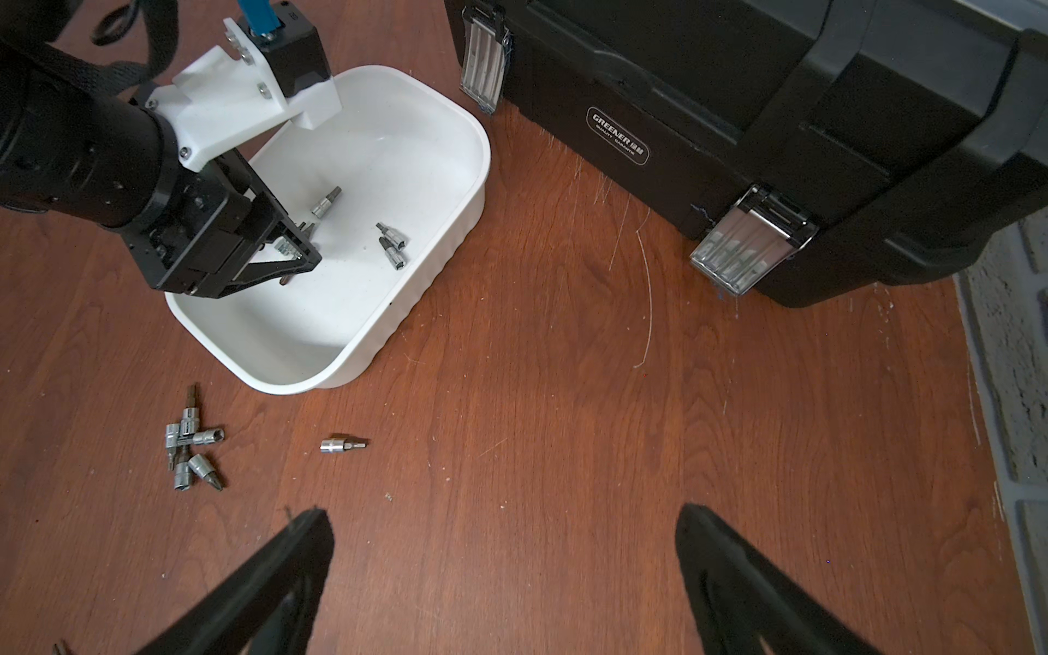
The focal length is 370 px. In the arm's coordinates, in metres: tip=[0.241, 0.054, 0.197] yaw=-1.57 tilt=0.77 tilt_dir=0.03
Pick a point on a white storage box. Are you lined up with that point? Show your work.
White storage box: pixel (402, 148)
Where the gripper would land if lowered straight down: (517, 476)
Gap right in the image ≈ -0.113 m
Gap up in the image ≈ 0.277 m
Image right, in the arm's axes = (cos(yaw), sin(yaw)) = (cos(-1.57), sin(-1.57)) = (0.001, -1.000)
Image up, in the arm's axes = (-sin(yaw), cos(yaw)) = (1.000, 0.001)
Move = gap right × image right + gap up × image up = -0.113 × (0.001, -1.000) + 0.277 × (1.000, 0.001) = (0.277, 0.113) m
Goal = tip + move = (0.241, 0.054) + (0.277, 0.113) = (0.518, 0.167) m
Distance to move = √(0.277² + 0.113²) = 0.299 m
Lined up (within 0.02 m)? 0.299 ≥ 0.02, so no
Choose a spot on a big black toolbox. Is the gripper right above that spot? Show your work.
Big black toolbox: pixel (853, 121)
Where the gripper would land if lowered straight down: (517, 476)
Gap right in the image ≈ 0.161 m
Gap up in the image ≈ 0.160 m
Image right, in the arm's axes = (cos(yaw), sin(yaw)) = (cos(-1.57), sin(-1.57)) = (0.001, -1.000)
Image up, in the arm's axes = (-sin(yaw), cos(yaw)) = (1.000, 0.001)
Move = gap right × image right + gap up × image up = 0.161 × (0.001, -1.000) + 0.160 × (1.000, 0.001) = (0.160, -0.161) m
Goal = tip + move = (0.241, 0.054) + (0.160, -0.161) = (0.401, -0.107) m
Distance to move = √(0.160² + (-0.161)²) = 0.227 m
Lined up (within 0.02 m)? 0.227 ≥ 0.02, so no
